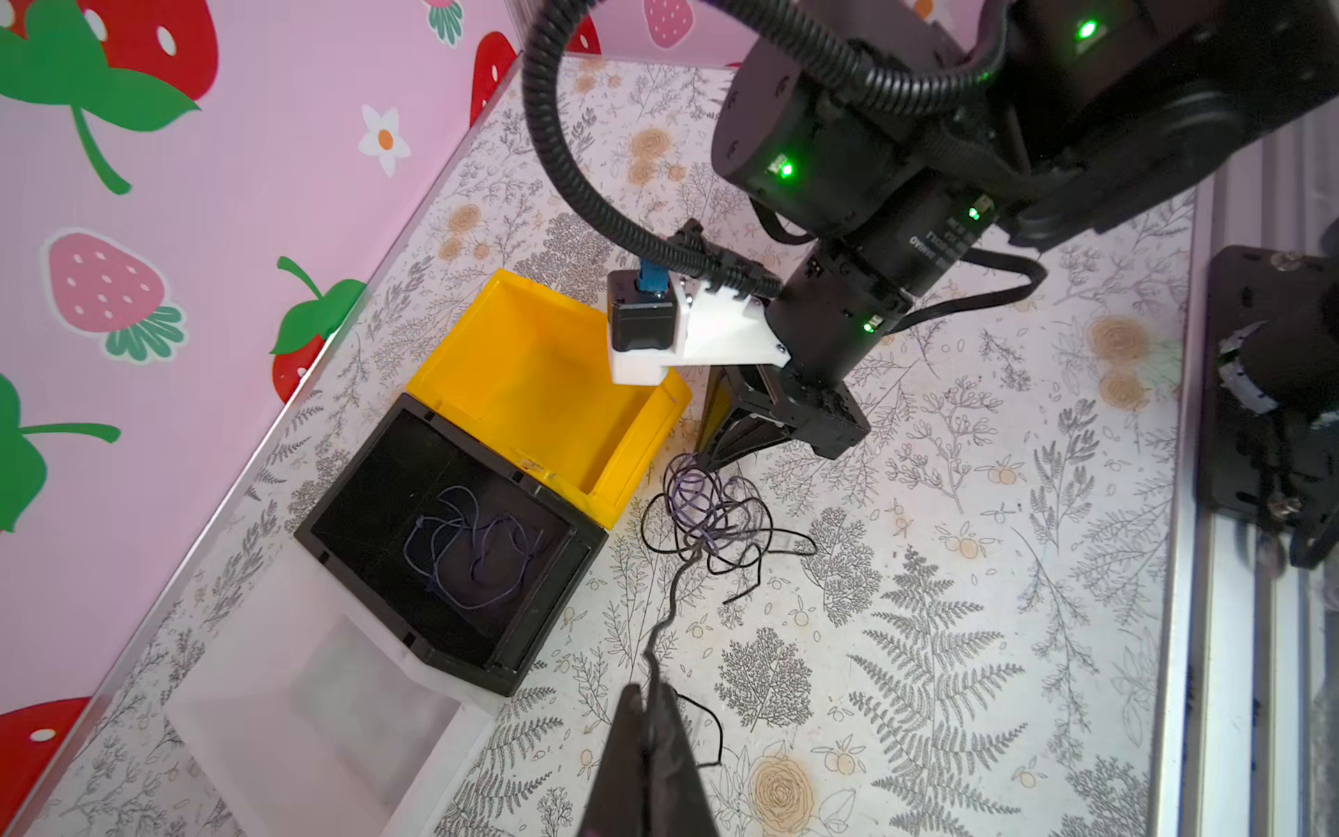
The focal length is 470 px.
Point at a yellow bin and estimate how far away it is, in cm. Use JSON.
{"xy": [513, 379], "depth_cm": 42.0}
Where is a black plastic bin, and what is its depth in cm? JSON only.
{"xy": [415, 457], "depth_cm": 37.5}
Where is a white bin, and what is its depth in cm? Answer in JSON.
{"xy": [332, 736], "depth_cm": 34.7}
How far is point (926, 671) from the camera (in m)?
0.29
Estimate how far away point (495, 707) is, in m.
0.30
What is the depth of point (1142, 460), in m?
0.31
